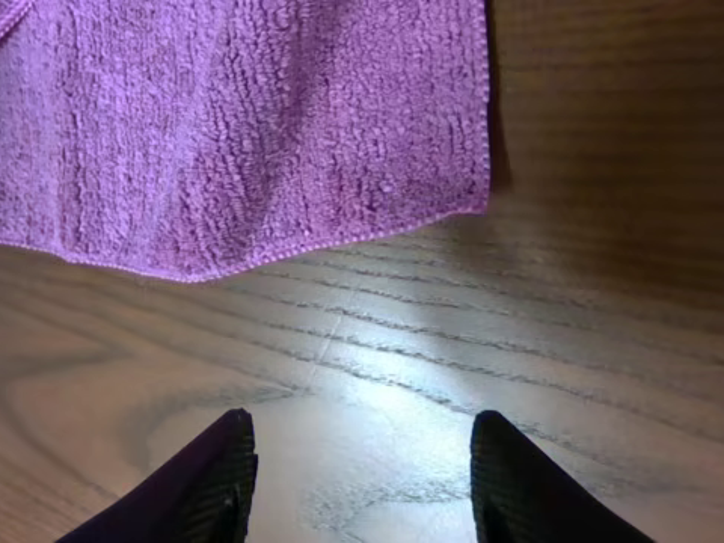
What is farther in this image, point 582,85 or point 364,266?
point 364,266

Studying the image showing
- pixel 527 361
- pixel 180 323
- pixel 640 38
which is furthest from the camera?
pixel 180 323

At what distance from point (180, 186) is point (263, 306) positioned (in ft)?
0.160

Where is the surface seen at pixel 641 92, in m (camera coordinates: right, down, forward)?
(0.065, -0.041, 0.112)

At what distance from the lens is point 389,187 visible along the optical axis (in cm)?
13.5

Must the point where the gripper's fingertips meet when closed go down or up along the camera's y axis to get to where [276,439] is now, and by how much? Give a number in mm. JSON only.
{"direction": "down", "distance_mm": 25}

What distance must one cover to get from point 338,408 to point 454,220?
7.2cm

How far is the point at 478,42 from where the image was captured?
12.1 centimetres

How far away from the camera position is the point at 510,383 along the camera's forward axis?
0.136 m

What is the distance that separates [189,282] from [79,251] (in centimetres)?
5.4

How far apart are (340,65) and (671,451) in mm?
134

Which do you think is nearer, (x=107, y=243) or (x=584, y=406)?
(x=584, y=406)

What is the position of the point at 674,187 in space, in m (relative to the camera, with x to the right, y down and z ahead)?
(0.072, -0.019, 0.113)

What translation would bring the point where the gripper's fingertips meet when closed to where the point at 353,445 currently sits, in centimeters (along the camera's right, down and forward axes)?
(-0.2, 2.3, 6.6)

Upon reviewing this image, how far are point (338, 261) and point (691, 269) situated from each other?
92mm

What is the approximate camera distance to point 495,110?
0.411 feet

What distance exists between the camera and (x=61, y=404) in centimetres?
22.1

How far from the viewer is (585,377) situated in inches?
5.04

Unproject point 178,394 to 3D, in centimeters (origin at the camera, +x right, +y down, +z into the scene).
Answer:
(-7.1, 4.8, 18.9)

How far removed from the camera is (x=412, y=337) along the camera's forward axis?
14.6 cm

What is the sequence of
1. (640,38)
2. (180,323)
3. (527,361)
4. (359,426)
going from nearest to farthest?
1. (640,38)
2. (527,361)
3. (359,426)
4. (180,323)

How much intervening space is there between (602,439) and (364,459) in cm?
7.2

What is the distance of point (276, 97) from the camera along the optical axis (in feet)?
0.468

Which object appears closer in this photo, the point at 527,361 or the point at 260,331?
the point at 527,361

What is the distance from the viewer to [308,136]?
143 mm

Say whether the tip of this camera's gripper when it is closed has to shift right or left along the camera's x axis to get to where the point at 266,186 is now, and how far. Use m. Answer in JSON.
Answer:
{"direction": "left", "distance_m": 0.029}

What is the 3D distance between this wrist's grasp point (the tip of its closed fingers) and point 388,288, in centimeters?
6.0
